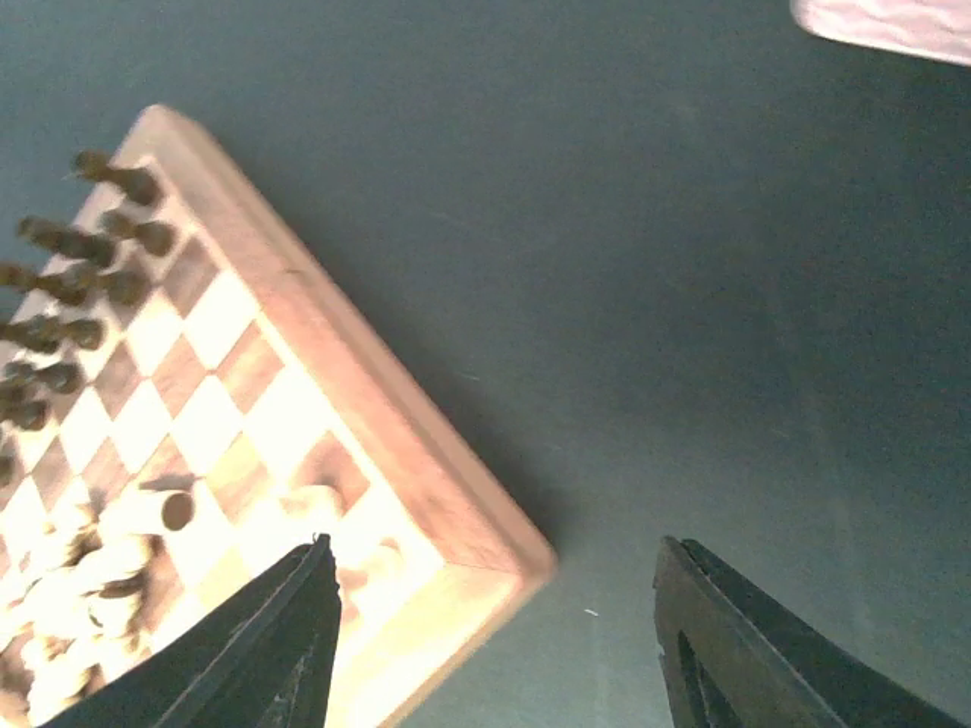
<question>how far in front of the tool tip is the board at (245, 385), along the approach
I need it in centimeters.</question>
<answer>12.9</answer>
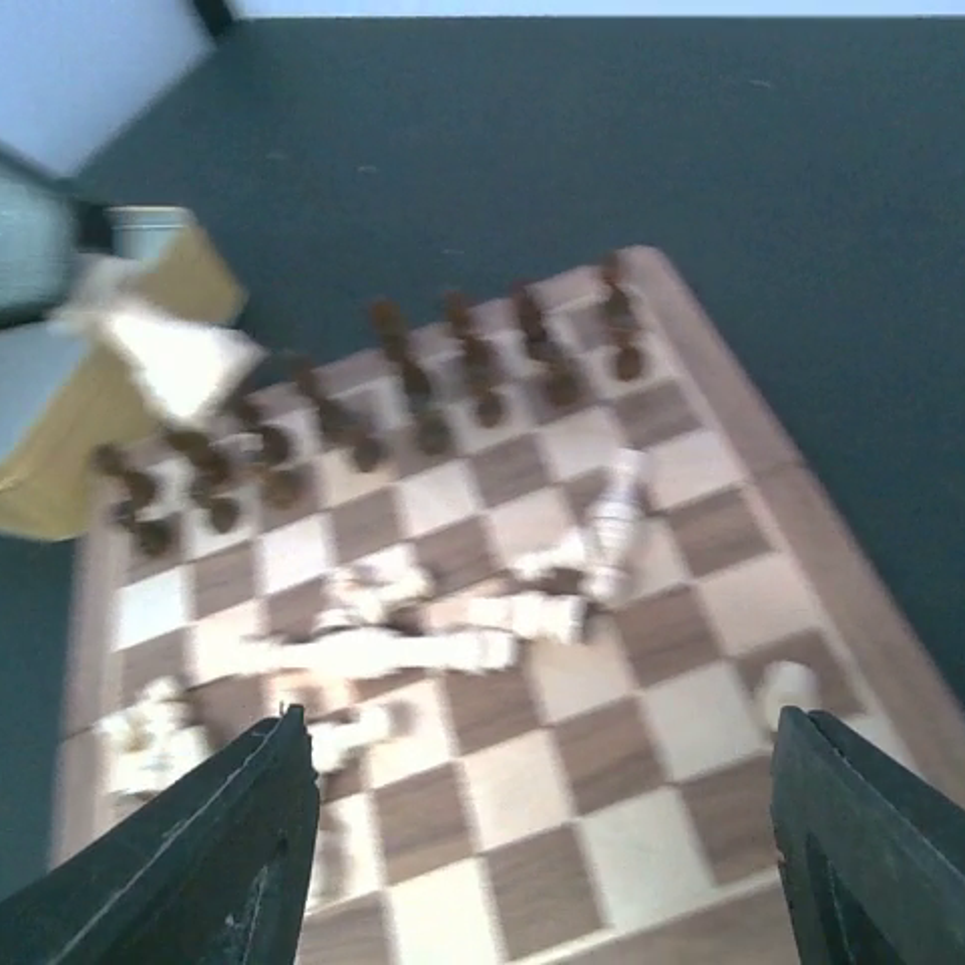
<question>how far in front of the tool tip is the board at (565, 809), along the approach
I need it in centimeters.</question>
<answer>9.7</answer>
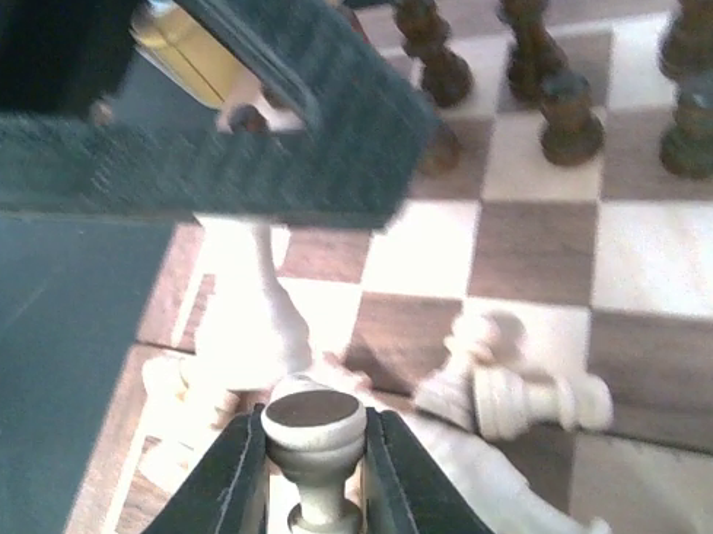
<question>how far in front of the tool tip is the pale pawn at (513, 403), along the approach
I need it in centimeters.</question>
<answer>2.6</answer>
